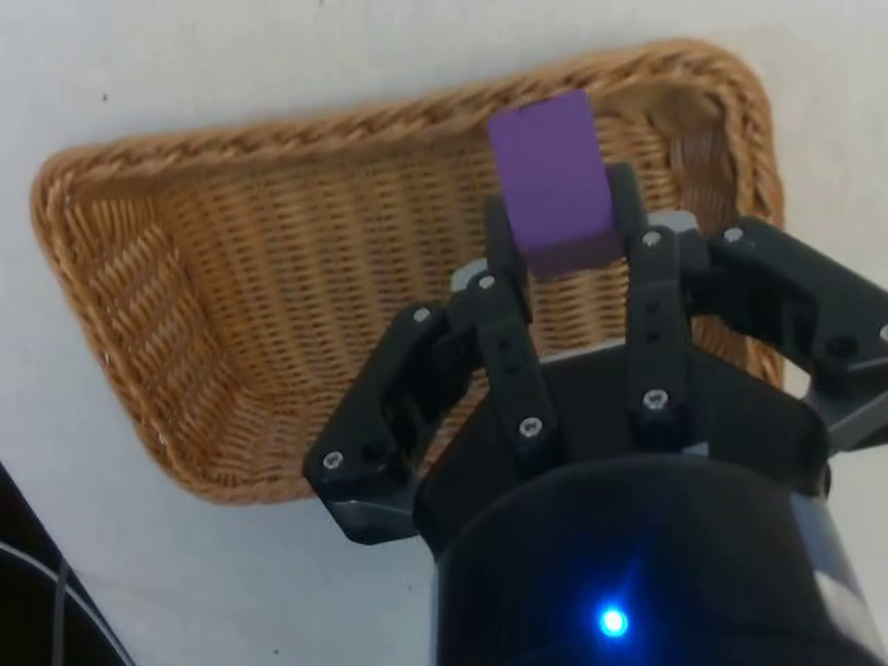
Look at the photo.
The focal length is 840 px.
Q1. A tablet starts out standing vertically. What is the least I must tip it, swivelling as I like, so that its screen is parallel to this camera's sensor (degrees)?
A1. 55

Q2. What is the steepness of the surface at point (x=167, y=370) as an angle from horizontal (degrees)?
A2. 73

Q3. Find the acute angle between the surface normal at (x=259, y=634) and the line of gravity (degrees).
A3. 0

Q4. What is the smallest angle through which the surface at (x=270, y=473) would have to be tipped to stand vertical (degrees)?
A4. 16

